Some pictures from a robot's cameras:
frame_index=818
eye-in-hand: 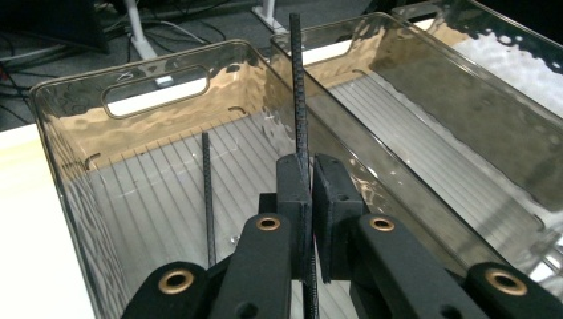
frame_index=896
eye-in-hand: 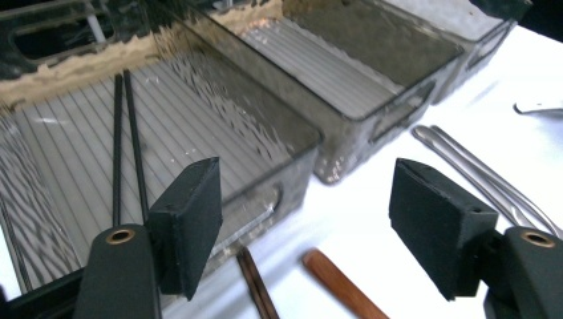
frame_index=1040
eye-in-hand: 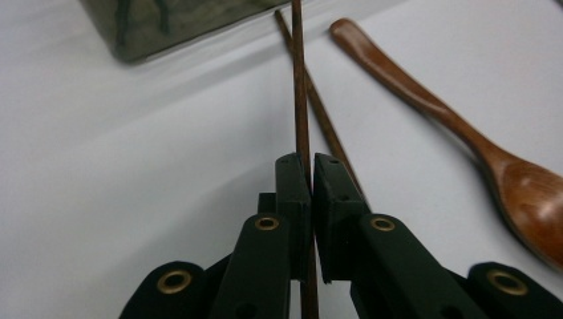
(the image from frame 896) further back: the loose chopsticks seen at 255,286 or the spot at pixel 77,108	spot at pixel 77,108
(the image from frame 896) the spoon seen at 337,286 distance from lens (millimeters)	189
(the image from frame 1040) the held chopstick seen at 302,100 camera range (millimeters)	143
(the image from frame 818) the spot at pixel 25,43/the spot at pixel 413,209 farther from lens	spot at pixel 25,43
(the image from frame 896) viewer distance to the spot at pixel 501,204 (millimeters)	240
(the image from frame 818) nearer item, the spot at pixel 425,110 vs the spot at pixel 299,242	spot at pixel 299,242
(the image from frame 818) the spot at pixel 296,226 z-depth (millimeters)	79
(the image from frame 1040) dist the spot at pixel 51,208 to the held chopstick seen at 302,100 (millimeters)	123
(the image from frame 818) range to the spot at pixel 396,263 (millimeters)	58
